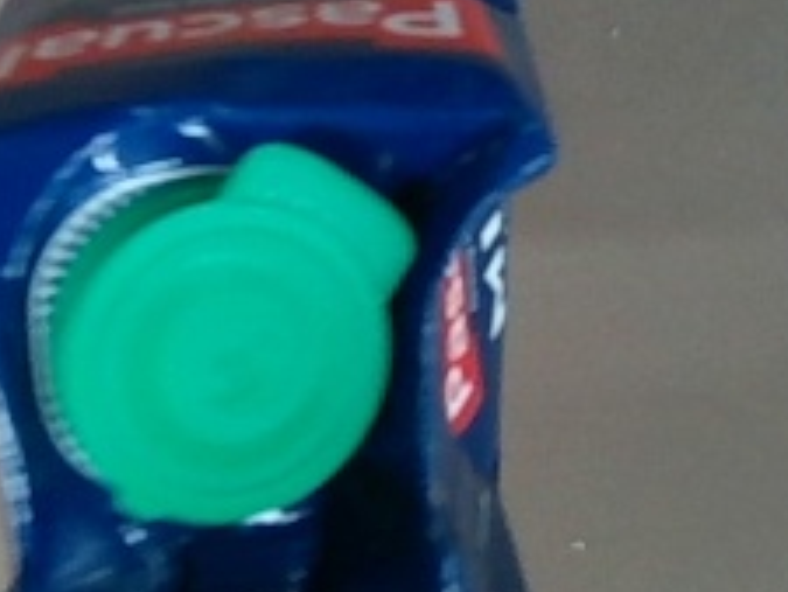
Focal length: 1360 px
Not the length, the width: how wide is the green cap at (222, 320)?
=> Roughly 0.030 m.
